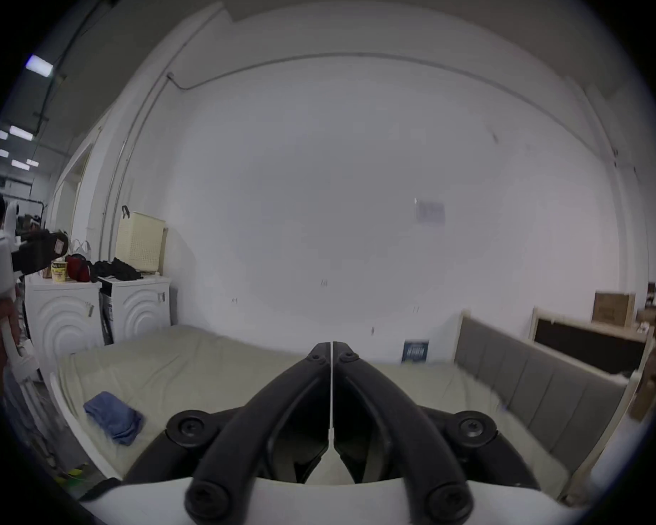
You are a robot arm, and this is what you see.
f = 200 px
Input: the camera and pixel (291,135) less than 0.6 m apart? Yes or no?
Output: no
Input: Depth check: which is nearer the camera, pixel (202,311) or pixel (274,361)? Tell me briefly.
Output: In the comparison between pixel (202,311) and pixel (274,361), the closer to the camera is pixel (274,361).
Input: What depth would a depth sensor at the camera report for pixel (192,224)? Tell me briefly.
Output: From the lens, pixel (192,224) is about 1.44 m away.
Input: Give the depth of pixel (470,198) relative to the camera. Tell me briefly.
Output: Pixel (470,198) sits 1.19 m from the camera.
